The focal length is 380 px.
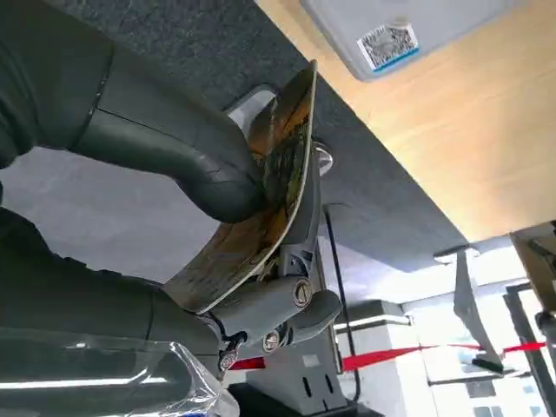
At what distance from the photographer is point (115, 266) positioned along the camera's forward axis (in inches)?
103.48

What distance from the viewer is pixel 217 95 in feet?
4.009

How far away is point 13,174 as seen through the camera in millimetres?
1524

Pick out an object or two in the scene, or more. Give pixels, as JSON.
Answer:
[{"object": "card", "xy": [264, 195]}, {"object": "label", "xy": [403, 30]}]

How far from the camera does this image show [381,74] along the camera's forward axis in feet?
0.612

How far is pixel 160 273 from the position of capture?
9.479ft
